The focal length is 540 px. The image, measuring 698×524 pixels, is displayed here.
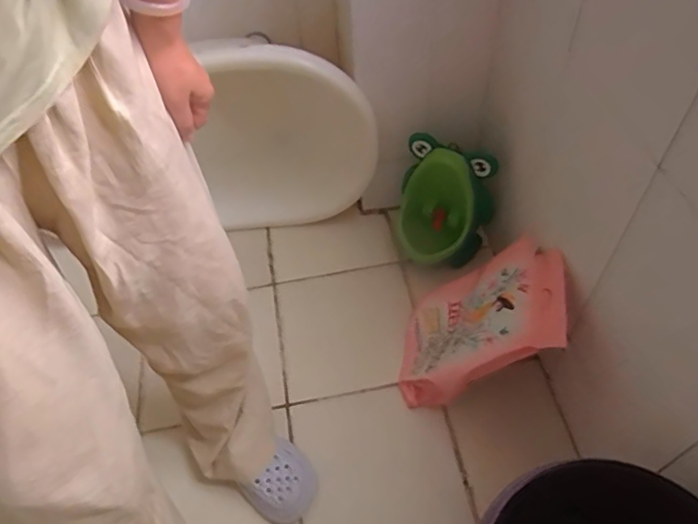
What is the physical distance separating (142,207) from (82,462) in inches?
11.84

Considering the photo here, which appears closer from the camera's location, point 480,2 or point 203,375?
point 203,375

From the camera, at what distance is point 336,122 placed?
108.0cm

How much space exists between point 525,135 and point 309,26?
549mm

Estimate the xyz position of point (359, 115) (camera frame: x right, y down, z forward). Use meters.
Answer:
(0.021, -0.295, 1.078)

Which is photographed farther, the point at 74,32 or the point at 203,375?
the point at 203,375

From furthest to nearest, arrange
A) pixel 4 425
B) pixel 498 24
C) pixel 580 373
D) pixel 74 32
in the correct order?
pixel 498 24
pixel 580 373
pixel 4 425
pixel 74 32

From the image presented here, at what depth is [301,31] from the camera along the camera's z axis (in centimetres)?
122.3

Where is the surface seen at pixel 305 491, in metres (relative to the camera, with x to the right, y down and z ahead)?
(-0.077, 0.399, 0.932)

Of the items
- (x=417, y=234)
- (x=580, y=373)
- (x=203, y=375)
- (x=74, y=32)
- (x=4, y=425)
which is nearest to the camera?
(x=74, y=32)

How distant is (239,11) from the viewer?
117.9 cm

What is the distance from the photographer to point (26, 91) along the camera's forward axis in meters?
0.402

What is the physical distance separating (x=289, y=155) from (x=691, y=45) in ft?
2.428

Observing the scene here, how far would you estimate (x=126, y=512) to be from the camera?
695 millimetres

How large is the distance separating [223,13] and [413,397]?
917mm

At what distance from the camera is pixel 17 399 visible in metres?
0.498

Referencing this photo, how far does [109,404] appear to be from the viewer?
0.612m

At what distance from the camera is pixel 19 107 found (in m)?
0.400

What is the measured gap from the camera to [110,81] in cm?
46.6

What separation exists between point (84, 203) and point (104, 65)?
0.408 feet

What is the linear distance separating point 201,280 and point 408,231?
0.684 m

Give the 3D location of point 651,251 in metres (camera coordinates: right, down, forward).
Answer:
(0.405, -0.014, 0.720)

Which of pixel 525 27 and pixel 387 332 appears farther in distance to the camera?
pixel 387 332
